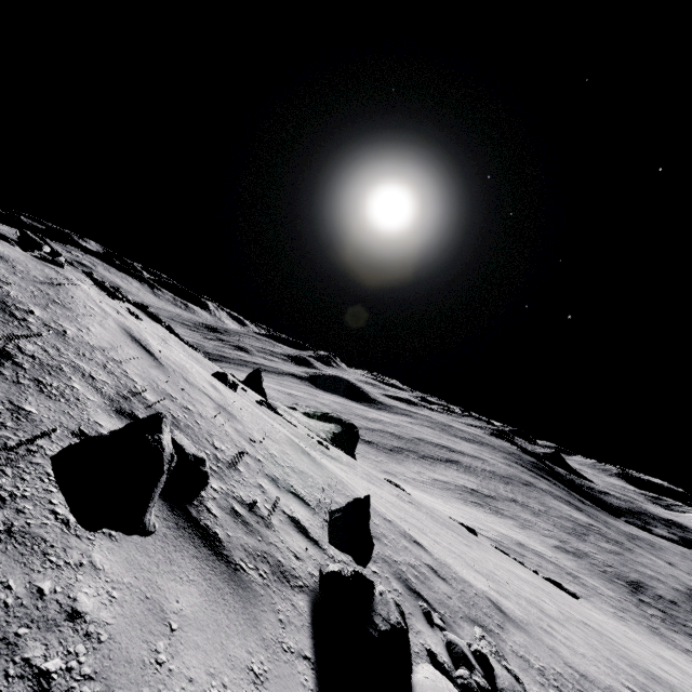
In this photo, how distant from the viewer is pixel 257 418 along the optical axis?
26.9 ft

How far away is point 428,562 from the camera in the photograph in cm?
740

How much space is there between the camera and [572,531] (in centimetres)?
5662

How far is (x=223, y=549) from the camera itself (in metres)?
2.89

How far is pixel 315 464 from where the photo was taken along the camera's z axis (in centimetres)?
812

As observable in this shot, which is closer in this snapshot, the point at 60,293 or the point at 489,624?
the point at 60,293

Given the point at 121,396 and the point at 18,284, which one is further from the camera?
the point at 18,284

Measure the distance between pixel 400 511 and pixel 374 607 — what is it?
10207mm

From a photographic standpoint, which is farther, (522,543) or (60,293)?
(522,543)

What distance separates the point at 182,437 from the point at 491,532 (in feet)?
126

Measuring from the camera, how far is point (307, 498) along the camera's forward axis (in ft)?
19.2

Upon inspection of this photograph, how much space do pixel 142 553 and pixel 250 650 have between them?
0.94 m

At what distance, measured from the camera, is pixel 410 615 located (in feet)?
15.4

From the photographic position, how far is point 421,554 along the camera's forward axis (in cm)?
758

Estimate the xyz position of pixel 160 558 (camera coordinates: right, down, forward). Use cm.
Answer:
(-123, 141, 230)

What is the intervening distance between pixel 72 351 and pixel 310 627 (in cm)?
370

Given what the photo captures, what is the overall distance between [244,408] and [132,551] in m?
6.13

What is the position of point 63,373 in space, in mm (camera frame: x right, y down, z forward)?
(-2721, 265, 3330)

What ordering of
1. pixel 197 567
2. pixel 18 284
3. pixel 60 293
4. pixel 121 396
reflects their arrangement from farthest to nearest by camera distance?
pixel 60 293 > pixel 18 284 > pixel 121 396 > pixel 197 567

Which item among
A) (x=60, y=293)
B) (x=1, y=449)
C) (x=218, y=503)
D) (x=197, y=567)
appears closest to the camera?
(x=1, y=449)

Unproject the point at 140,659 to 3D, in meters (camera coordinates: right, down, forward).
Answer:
(-1.00, 1.52, 1.69)

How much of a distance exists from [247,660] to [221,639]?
0.69 feet

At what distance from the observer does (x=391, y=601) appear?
3.94 metres
